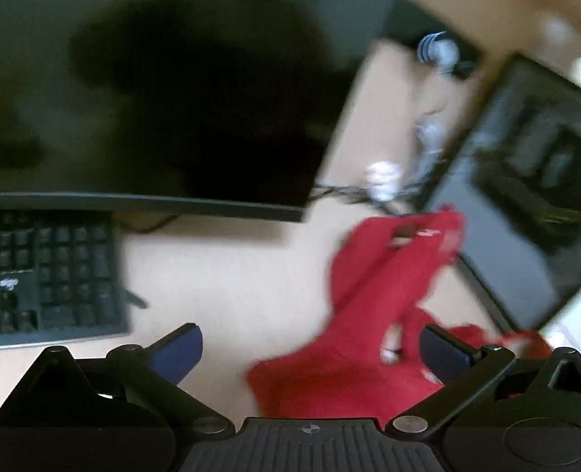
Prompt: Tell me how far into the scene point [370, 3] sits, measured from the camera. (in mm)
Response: 238 millimeters

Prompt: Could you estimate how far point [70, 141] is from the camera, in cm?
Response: 21.2 centimeters

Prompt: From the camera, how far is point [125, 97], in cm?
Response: 21.3 centimeters

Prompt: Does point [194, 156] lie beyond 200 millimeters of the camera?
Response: yes

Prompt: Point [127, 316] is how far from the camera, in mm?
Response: 274 millimeters

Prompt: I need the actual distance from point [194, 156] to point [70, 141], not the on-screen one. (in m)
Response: 0.105 meters

